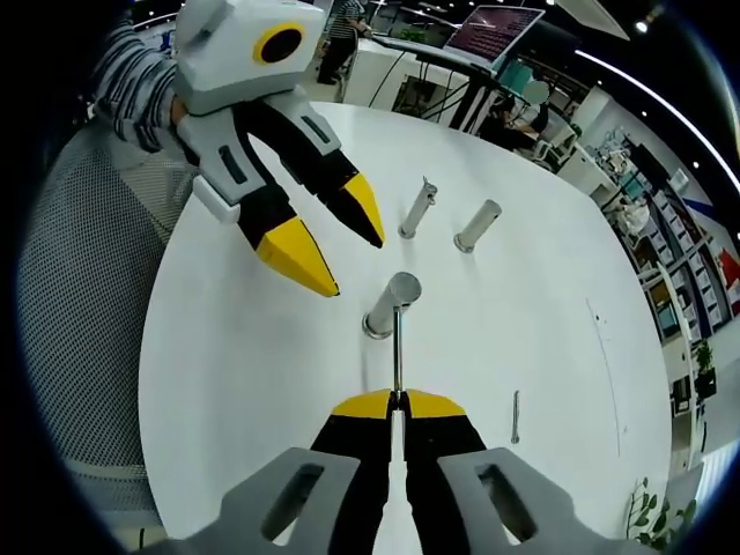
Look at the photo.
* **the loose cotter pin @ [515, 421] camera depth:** 177 mm
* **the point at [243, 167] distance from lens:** 96 mm
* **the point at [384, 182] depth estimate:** 290 mm
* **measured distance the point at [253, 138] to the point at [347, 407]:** 370 mm
